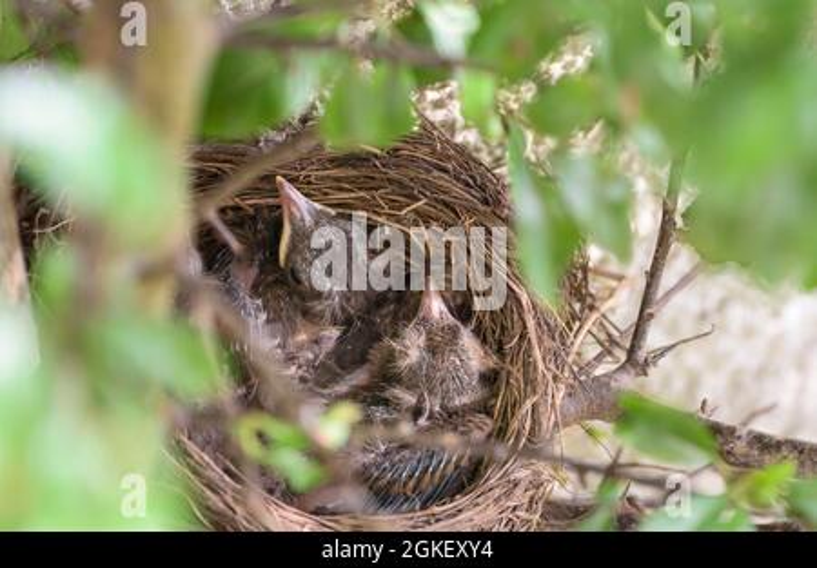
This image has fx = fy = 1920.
- distance the spot at pixel (320,352) to the nestling bird at (431,403): 2 inches.
- Euclidean distance the spot at pixel (68,164) to the spot at pixel (808,316): 23 inches.
- viewer distance to the nestling bird at (431,403): 26 inches.
- the spot at pixel (320,352) or the spot at pixel (71,311) in front: The spot at pixel (71,311).
- the spot at pixel (68,164)-the spot at pixel (808,316) closer to camera: The spot at pixel (68,164).
